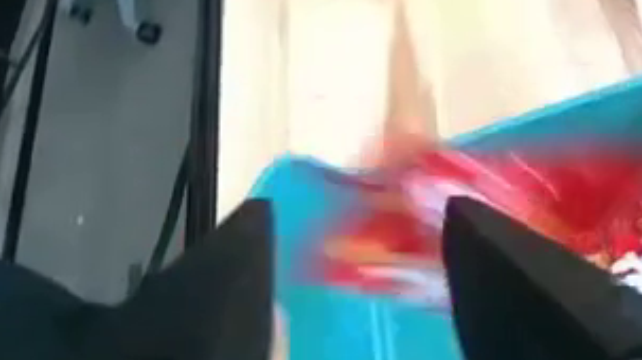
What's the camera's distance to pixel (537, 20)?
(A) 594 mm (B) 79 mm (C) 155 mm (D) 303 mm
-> (D)
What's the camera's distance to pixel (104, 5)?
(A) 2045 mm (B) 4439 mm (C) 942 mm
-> (A)
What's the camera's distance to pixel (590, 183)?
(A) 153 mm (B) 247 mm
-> (B)
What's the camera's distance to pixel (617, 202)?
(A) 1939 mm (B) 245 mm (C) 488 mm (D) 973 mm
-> (B)
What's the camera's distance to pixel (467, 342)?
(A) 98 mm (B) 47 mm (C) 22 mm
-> (A)
